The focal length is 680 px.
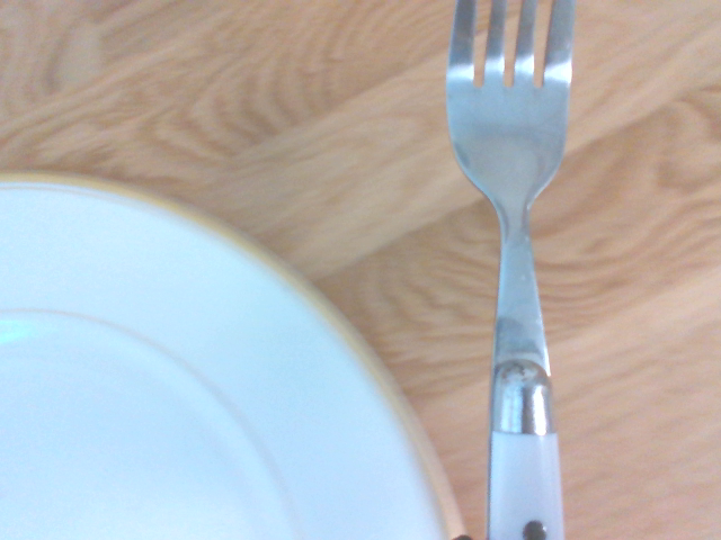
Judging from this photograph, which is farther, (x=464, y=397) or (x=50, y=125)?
(x=50, y=125)

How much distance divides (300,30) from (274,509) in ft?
0.525

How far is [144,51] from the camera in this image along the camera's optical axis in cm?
24.8

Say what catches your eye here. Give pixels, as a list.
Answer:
- fork (512,224)

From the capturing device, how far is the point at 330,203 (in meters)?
0.227

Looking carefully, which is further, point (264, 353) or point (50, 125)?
point (50, 125)

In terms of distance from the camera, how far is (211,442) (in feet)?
0.676

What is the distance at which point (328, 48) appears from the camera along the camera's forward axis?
0.789 ft

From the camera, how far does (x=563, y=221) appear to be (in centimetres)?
21.7

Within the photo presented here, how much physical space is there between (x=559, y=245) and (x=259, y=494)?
11.8 cm

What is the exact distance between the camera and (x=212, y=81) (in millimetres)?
242

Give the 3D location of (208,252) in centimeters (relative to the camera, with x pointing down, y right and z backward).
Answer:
(-0.3, -4.5, -20.2)

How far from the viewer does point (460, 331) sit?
0.212m

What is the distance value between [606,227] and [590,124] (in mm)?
35

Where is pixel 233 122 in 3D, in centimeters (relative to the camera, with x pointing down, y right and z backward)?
(-4.9, -4.5, -23.8)

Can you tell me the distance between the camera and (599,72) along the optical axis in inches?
8.96

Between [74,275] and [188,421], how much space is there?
0.058m
